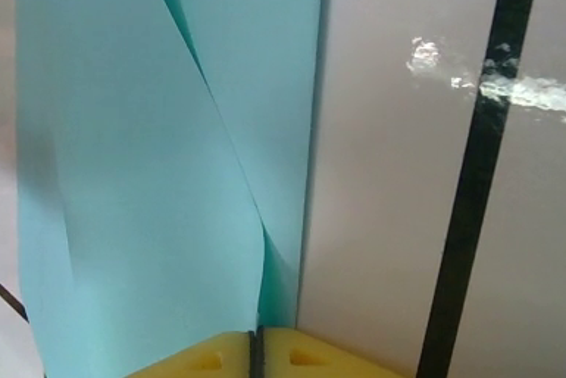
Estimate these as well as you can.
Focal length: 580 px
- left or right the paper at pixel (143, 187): Left
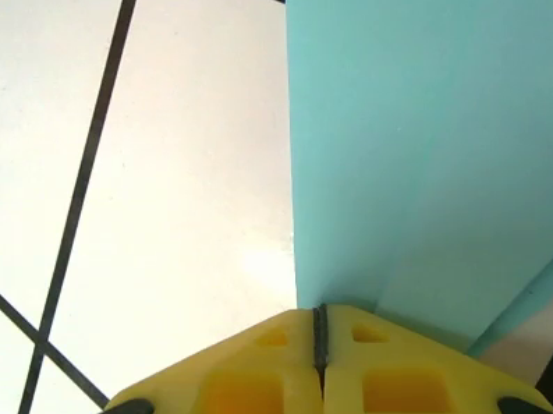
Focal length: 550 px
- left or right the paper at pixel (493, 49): Right
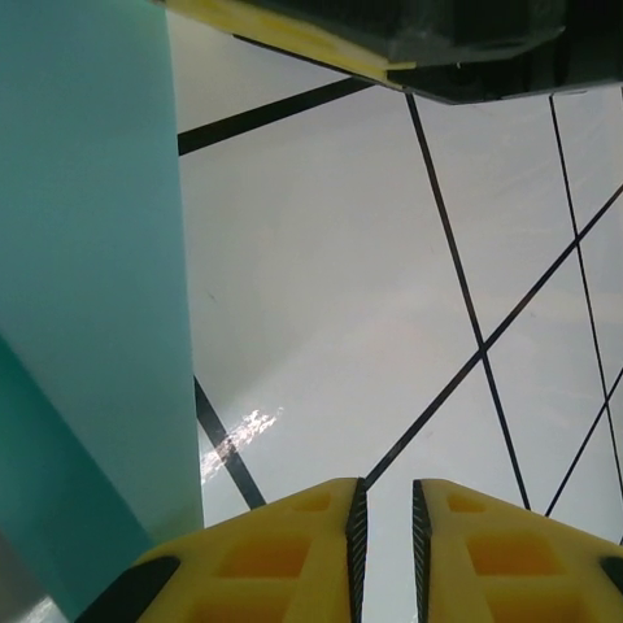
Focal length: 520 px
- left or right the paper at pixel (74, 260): Left
